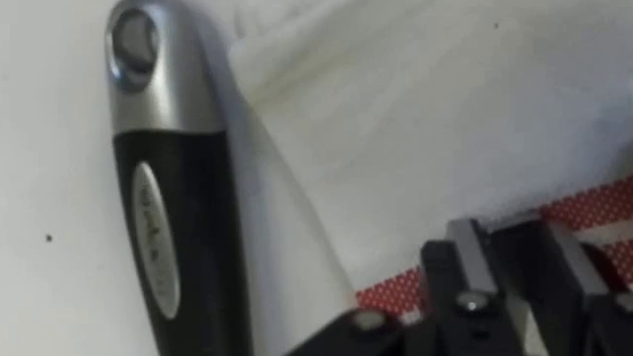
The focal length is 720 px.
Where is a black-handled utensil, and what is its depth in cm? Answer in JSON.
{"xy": [173, 158], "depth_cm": 16.4}
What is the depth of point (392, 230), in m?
0.166
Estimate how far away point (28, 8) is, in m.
0.180
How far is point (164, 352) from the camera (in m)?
0.176
